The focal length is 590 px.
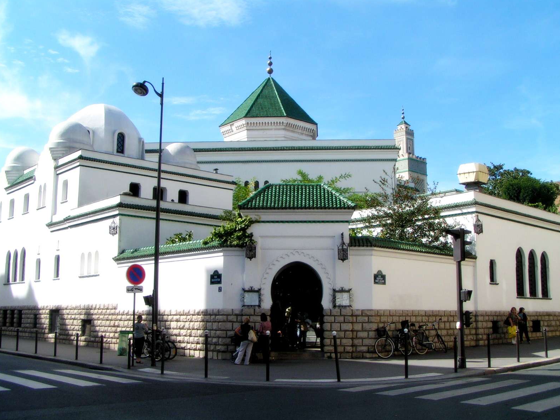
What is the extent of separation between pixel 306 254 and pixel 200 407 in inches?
372

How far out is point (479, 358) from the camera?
60.7ft

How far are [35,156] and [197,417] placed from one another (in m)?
33.1

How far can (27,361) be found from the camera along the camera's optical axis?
1873 cm

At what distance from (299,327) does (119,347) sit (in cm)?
641

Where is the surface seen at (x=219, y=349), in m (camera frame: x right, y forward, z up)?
(-1.91, 18.90, -4.42)

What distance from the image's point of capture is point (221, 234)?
63.8 ft

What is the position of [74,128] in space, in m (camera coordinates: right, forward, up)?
(-11.07, 32.03, 4.40)

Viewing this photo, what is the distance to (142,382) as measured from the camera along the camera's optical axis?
13.4 m

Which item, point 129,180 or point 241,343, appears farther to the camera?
point 129,180

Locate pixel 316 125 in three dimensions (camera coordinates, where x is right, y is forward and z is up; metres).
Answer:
(3.23, 51.99, 7.42)

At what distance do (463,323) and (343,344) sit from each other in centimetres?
419

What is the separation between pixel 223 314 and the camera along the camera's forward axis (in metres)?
19.0

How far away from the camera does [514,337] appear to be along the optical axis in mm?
24427

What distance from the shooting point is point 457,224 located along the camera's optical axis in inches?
976

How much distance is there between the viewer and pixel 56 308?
94.1 feet

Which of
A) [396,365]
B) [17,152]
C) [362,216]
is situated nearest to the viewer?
[396,365]

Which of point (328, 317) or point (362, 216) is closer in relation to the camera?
point (328, 317)

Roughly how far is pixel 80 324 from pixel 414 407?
19947mm

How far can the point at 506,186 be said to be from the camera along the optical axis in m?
54.3

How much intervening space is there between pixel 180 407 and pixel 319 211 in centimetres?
1001

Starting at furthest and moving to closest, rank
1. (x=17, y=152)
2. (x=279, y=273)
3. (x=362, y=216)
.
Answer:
(x=17, y=152)
(x=362, y=216)
(x=279, y=273)
